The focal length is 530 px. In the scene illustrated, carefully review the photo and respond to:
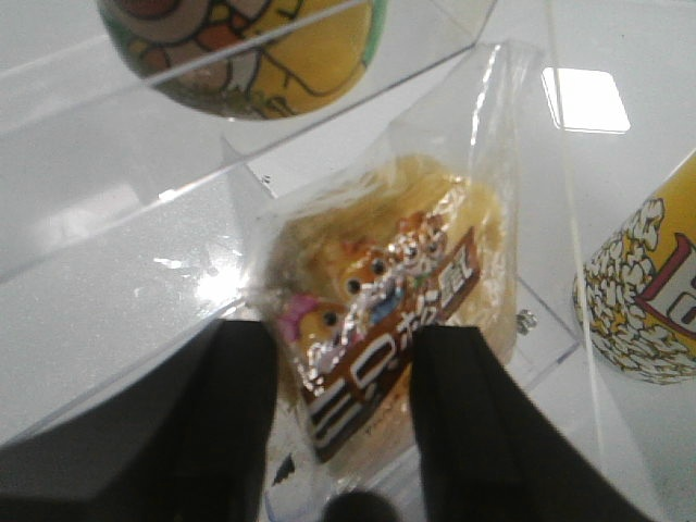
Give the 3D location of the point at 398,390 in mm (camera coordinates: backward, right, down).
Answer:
(-119, 11, 34)

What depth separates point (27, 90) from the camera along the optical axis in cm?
35.7

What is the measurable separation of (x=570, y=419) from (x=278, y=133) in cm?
25.4

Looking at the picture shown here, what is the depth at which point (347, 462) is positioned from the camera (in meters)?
0.122

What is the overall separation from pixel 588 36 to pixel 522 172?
178 millimetres

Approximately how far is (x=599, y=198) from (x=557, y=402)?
15.5cm

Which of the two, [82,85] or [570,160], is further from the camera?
[570,160]

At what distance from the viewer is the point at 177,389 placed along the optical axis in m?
0.085

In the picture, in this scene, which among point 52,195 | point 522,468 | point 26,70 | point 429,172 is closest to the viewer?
point 522,468

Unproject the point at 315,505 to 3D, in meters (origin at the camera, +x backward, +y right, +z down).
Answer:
(-0.150, -0.009, 0.075)

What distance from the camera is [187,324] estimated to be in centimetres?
29.5

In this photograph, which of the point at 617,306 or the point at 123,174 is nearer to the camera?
the point at 617,306

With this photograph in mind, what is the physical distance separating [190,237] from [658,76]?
1.336ft

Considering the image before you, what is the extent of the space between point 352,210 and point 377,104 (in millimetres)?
292

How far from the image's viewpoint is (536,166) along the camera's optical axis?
1.276ft

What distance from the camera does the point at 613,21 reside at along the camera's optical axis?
48.7 cm

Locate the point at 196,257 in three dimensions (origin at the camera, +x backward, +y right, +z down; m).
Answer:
(-0.315, -0.090, 0.012)

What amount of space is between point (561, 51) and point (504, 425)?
44.5 cm

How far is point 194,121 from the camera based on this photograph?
0.365 metres

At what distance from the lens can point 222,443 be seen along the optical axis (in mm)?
80

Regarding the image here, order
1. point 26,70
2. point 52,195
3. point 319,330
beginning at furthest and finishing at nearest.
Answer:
point 26,70 → point 52,195 → point 319,330

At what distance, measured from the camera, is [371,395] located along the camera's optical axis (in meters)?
0.114

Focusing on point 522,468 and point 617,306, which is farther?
point 617,306
